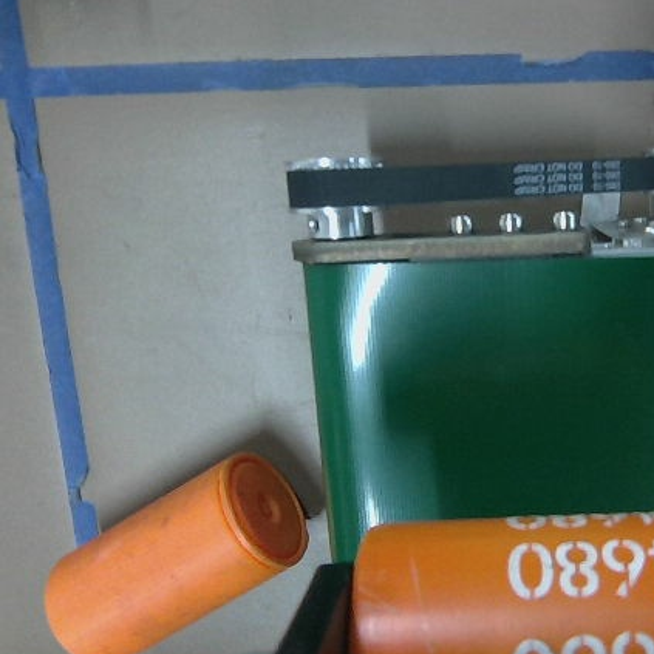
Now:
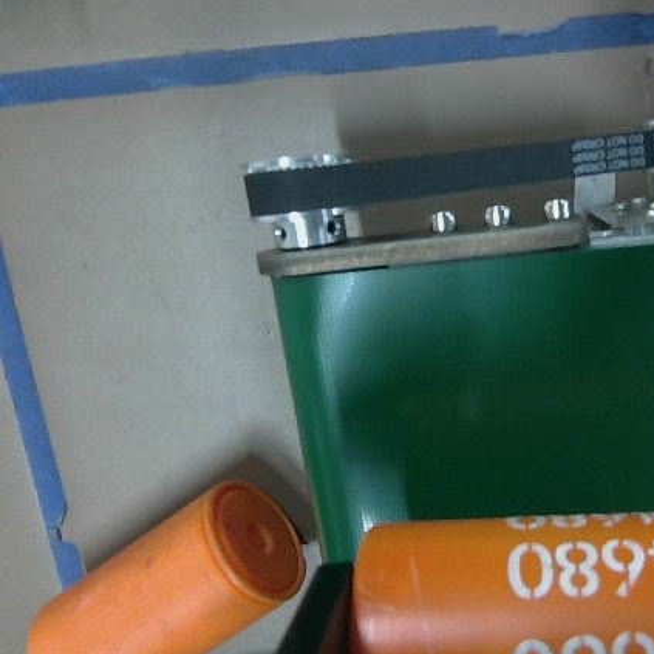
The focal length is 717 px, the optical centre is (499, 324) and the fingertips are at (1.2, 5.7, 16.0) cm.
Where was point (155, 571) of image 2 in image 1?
[170, 529]
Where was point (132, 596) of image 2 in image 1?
[146, 551]
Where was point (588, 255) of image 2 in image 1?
[590, 263]
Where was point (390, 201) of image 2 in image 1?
[415, 204]
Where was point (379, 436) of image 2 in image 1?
[391, 418]
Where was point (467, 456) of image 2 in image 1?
[471, 442]
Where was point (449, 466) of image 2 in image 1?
[453, 451]
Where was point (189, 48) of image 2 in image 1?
[240, 56]
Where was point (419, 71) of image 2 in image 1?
[447, 91]
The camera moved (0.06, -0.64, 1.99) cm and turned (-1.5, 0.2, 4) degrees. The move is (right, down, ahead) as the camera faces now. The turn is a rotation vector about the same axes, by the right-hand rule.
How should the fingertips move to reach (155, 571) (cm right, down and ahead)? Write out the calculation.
In image 1: (170, 529)
Lens distortion: small
Without the rotation = (170, 529) rotated by (1.5, -0.2, -4) degrees = (184, 531)
Parallax in y = 531 − 571 = -40 px
Pixels from centre = 531 − 324 = 207 px
Depth = (focal length × move down − pixels from centre × move ahead) ÷ parallax = (717 × (-0.64) − 207 × 1.99) ÷ (-40) = (-458.88 − 411.93) ÷ (-40) = -870.81 ÷ (-40) = 21.8 cm
Right of the camera = (x − centre x) × depth ÷ focal length = (155 − 499) × 21.8 ÷ 717 = -10.5 cm
Down from the camera = (y − centre y) × depth ÷ focal length = (571 − 324) × 21.8 ÷ 717 = 7.5 cm
From the fingertips = (right, down, depth) − fingertips = (-10.5, 7.5, 21.8) − (1.2, 5.7, 16.0) = (-11.7, 1.8, 5.8) cm
Between the fingers? no
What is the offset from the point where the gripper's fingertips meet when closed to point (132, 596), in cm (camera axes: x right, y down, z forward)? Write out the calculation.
In image 1: (146, 551)
Lens distortion: small
Without the rotation = (146, 551) rotated by (1.5, -0.2, -4) degrees = (162, 555)
Parallax in y = 555 − 596 = -41 px
Pixels from centre = 555 − 324 = 231 px
Depth = (focal length × move down − pixels from centre × move ahead) ÷ parallax = (717 × (-0.64) − 231 × 1.99) ÷ (-41) = (-458.88 − 459.69) ÷ (-41) = -918.57 ÷ (-41) = 22.4 cm
Right of the camera = (x − centre x) × depth ÷ focal length = (132 − 499) × 22.4 ÷ 717 = -11.5 cm
Down from the camera = (y − centre y) × depth ÷ focal length = (596 − 324) × 22.4 ÷ 717 = 8.5 cm
From the fingertips = (right, down, depth) − fingertips = (-11.5, 8.5, 22.4) − (1.2, 5.7, 16.0) = (-12.7, 2.8, 6.4) cm
Between the fingers? no
